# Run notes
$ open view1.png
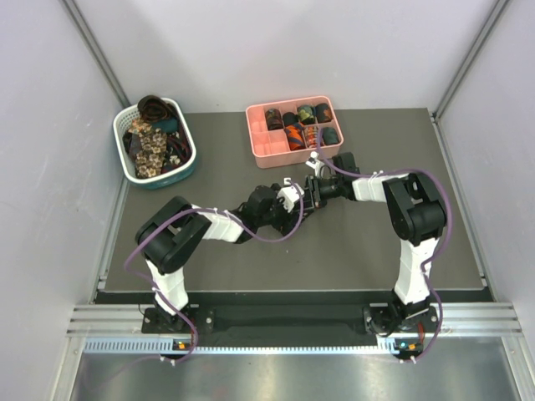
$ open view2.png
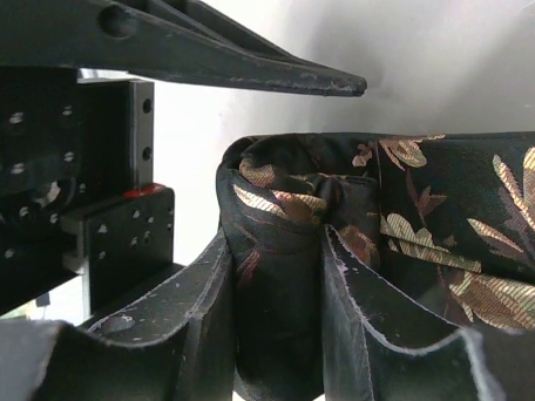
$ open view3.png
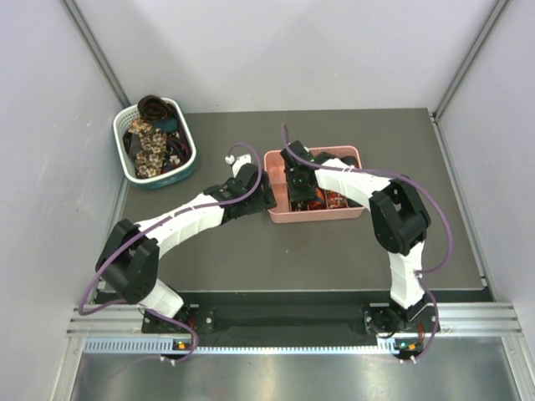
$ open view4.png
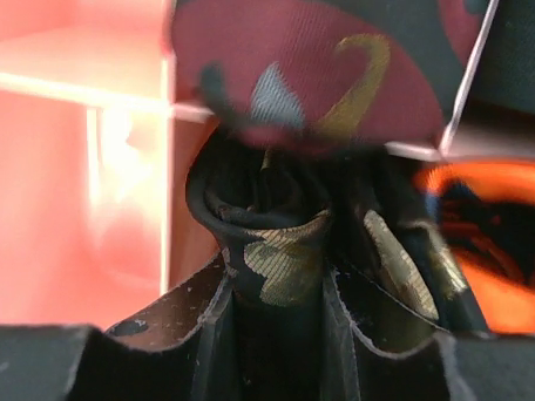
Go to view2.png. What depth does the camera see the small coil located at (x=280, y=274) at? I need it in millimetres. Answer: Estimated at 114 millimetres.
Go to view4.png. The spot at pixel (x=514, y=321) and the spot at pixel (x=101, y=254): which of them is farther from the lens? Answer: I think the spot at pixel (x=101, y=254).
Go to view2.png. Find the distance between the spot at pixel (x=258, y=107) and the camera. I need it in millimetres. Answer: It's 223 millimetres away.
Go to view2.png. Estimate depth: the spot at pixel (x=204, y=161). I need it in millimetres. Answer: The spot at pixel (x=204, y=161) sits about 283 millimetres away.
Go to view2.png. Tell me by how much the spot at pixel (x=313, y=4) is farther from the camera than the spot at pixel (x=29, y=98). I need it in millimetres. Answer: About 48 millimetres.
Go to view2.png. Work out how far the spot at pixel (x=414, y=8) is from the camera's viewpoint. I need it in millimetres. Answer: Somewhere near 137 millimetres.
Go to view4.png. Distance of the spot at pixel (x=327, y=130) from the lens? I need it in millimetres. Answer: It's about 68 millimetres away.
